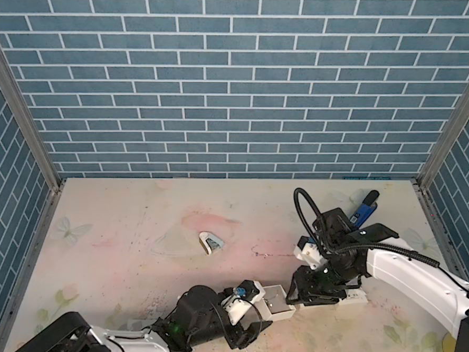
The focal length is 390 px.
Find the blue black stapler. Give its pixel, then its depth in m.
(369, 206), 1.119 m
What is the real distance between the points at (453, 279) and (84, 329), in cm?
49.5
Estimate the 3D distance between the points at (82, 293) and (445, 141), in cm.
109.6
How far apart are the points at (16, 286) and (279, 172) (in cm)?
83.8
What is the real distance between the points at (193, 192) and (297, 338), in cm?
54.5
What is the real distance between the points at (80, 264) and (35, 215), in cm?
25.6
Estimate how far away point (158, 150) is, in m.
1.185
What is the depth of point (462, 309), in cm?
48.5
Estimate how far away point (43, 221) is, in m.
1.194
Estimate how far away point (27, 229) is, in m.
1.117
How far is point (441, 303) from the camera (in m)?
0.513
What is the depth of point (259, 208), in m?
1.167
